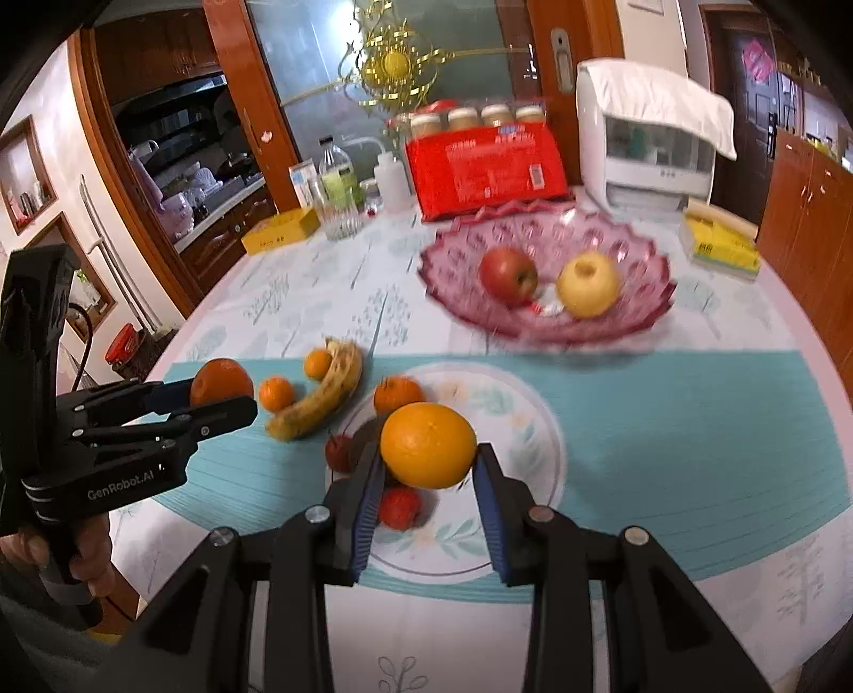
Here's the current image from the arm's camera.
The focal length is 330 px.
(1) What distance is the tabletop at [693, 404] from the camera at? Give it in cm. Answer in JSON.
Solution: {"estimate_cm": 23.4}
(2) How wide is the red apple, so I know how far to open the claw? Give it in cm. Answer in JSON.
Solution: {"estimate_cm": 7.0}
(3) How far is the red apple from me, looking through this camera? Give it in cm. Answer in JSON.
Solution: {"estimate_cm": 32.4}
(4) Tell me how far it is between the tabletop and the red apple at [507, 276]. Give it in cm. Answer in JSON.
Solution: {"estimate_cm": 23.3}
